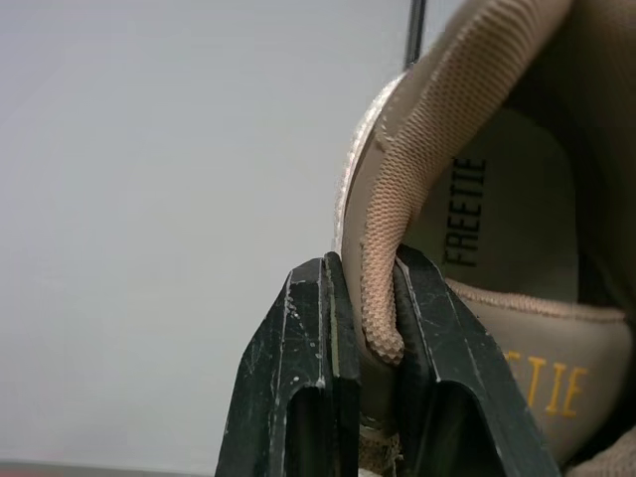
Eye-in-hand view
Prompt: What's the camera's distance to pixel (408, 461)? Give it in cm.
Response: 6.7cm.

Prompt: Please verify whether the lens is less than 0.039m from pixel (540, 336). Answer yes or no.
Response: No.

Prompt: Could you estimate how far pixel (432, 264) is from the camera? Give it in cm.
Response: 7.7cm.

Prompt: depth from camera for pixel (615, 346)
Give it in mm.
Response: 88mm.

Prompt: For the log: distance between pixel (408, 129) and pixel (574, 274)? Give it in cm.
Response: 7.7cm.

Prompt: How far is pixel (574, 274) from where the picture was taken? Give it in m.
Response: 0.111m.

